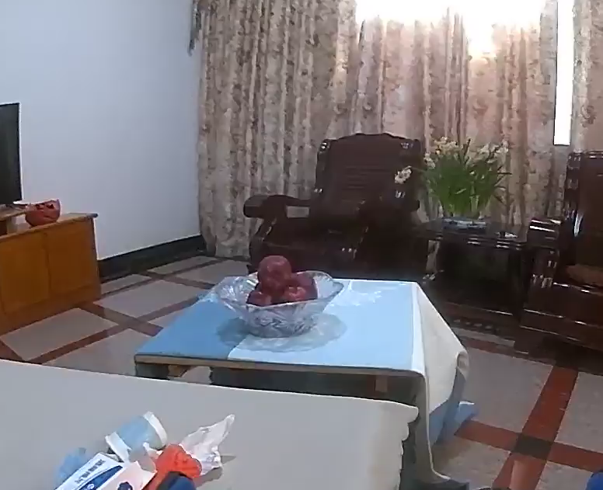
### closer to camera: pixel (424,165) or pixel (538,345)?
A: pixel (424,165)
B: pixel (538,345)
B

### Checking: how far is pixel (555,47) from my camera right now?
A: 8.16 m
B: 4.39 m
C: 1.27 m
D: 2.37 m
D

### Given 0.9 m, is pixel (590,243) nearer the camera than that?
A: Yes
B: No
B

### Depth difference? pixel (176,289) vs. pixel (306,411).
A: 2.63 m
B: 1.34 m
A

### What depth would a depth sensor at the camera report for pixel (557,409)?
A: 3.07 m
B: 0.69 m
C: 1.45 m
C

